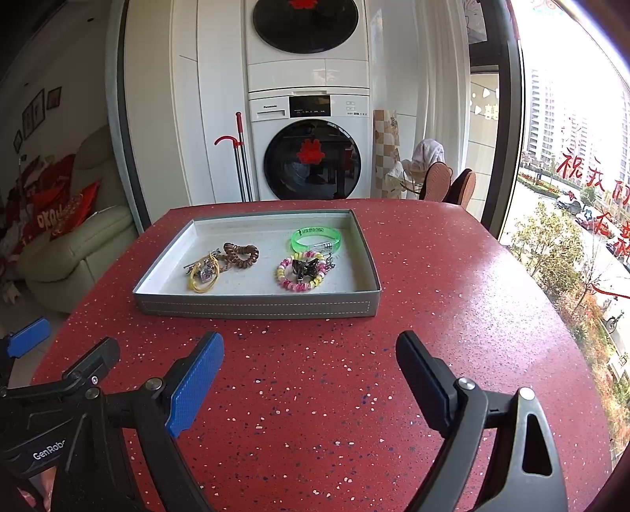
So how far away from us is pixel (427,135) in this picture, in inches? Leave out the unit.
37.7
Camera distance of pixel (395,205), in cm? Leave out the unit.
50.9
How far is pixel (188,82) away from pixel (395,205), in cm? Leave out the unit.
109.7
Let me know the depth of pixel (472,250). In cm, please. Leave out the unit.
35.2
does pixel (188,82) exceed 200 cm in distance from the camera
No
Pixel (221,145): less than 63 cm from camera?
No
